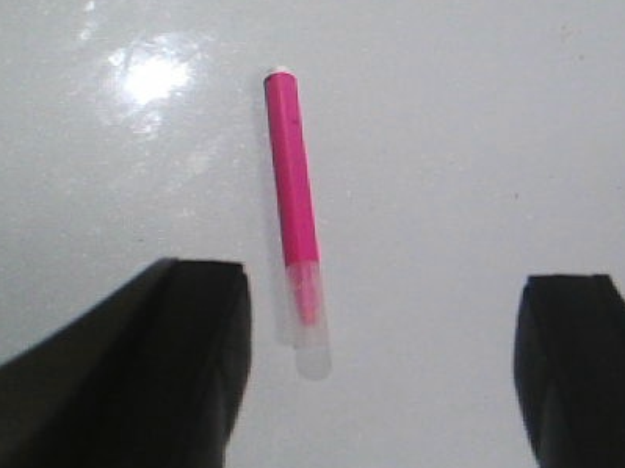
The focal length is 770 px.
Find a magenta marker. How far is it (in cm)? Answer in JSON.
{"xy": [299, 248], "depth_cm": 33.5}
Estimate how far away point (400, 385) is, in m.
0.334
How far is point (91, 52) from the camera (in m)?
0.369
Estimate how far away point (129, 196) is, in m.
0.345
